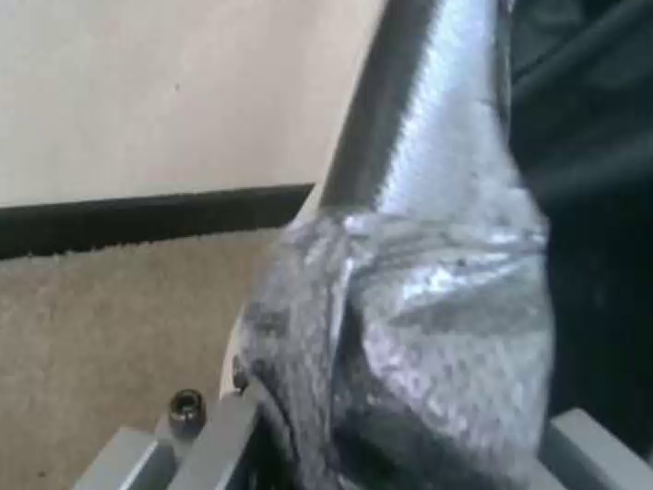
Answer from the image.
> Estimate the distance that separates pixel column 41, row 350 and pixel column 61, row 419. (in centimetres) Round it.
6
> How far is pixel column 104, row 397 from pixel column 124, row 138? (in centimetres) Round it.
20
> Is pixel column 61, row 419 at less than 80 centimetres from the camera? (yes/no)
Yes
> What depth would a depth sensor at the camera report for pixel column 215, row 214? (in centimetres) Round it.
58
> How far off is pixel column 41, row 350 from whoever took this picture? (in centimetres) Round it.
44
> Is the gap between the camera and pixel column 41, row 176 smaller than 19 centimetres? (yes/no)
No
